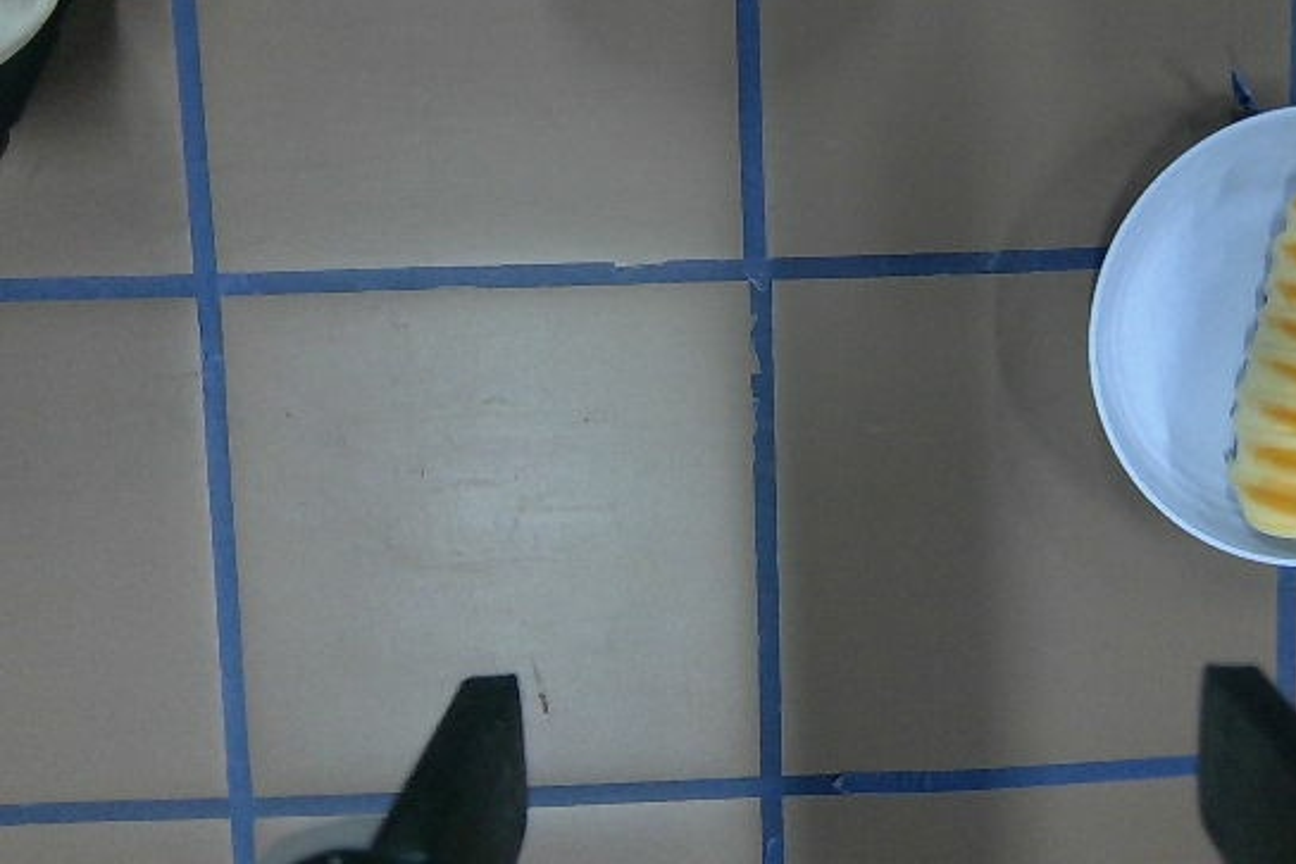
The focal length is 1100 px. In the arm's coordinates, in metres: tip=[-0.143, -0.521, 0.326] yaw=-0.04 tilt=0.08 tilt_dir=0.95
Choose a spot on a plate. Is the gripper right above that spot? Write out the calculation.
Plate: pixel (1182, 270)
Going straight down, the gripper lands at: (769, 392)
Gap right in the image ≈ 0.184 m
Gap up in the image ≈ 0.050 m
Image right, in the arm's axes = (cos(yaw), sin(yaw)) = (cos(-0.04), sin(-0.04)) = (0.999, -0.040)
Image up, in the arm's axes = (-sin(yaw), cos(yaw)) = (0.040, 0.999)
Move = gap right × image right + gap up × image up = 0.184 × (0.999, -0.040) + 0.050 × (0.040, 0.999) = (0.186, 0.043) m
Target = tip + move = (-0.143, -0.521) + (0.186, 0.043) = (0.043, -0.478) m
Length of the move = √(0.186² + 0.043²) = 0.191 m
Lined up (within 0.02 m)? 0.191 ≥ 0.02, so no
